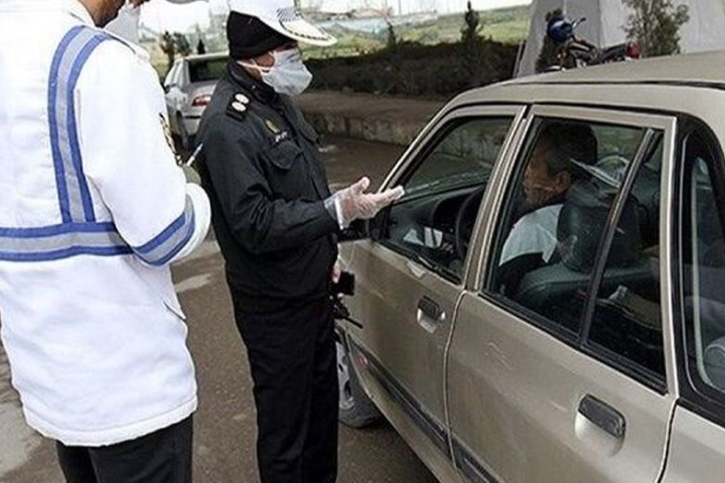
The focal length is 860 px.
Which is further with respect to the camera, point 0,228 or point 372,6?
point 372,6

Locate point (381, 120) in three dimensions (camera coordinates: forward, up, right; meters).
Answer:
(13.52, 1.90, 0.31)

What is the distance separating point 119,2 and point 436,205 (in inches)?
65.0

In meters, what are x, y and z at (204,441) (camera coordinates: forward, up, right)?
(4.08, -0.92, -0.72)

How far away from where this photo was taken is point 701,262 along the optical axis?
5.31 feet

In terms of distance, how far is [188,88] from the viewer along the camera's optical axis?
14.2m

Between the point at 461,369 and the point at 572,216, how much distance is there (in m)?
0.52

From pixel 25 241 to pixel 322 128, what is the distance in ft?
46.5

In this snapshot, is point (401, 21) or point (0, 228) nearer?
point (0, 228)

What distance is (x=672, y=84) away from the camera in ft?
6.12

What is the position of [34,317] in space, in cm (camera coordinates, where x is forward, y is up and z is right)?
(185, -16, -67)

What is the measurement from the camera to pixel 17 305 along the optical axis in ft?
6.10

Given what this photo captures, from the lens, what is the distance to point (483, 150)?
2.88 meters

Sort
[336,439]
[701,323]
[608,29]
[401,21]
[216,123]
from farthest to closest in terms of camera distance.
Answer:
[401,21], [608,29], [336,439], [216,123], [701,323]

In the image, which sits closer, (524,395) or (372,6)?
(524,395)

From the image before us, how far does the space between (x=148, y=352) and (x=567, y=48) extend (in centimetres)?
918

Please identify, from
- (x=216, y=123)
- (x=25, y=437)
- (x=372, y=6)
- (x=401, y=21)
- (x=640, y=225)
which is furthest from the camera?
(x=372, y=6)

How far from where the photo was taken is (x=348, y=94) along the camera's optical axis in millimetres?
20903

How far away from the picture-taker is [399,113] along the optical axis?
45.8 ft

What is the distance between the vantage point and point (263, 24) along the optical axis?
2582mm

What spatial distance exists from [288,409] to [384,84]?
17.1 meters

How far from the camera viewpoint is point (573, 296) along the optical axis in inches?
81.4

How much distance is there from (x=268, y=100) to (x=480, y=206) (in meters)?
0.72
